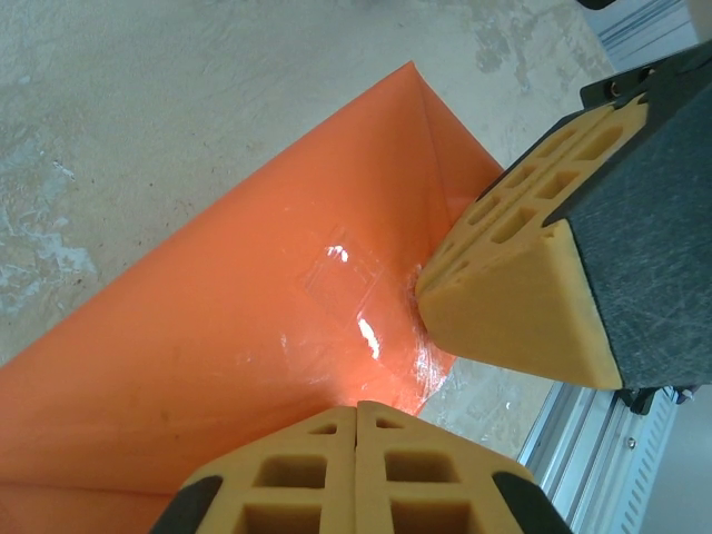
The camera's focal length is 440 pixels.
**i need the depth for pixel 42,263
I need it in mm.**
Around 199 millimeters

**Depth reading at pixel 303,210 in mm?**
Around 97 millimeters

**Quick check: how far is pixel 278,87 from pixel 651,85 in mm?**
Around 229 millimeters

**camera to pixel 395,368 distance pls
I need it in mm.**
Around 102 millimeters

**What's the depth of pixel 264,172 in this frame in mm?**
Around 100 millimeters

